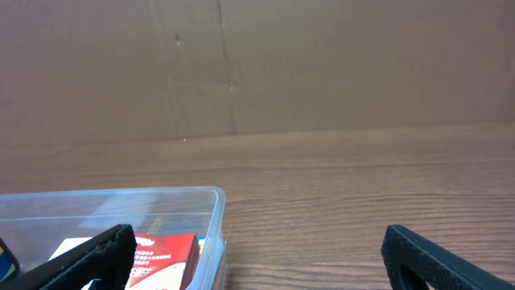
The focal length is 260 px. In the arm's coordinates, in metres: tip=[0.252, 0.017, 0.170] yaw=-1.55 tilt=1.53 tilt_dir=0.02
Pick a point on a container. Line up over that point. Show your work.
Container: pixel (45, 217)
Where the gripper would land: below the picture
Offset right in the picture ≈ -0.263 m
Offset up in the picture ≈ 0.165 m
Picture right, in the arm's axes = (cos(yaw), sin(yaw)) = (cos(-1.55), sin(-1.55)) = (0.021, -1.000)
Picture up, in the arm's axes = (-sin(yaw), cos(yaw)) = (1.000, 0.021)
Move = offset right * picture right + offset up * picture up = -0.263 * (0.021, -1.000) + 0.165 * (1.000, 0.021) = (0.159, 0.266) m
New position = tip + move = (0.252, 0.017) + (0.159, 0.266) = (0.411, 0.283) m
Distance to move = sqrt(0.159^2 + 0.266^2) = 0.310 m
Lined up before moving (within 0.02 m)? 0.310 >= 0.02, so no
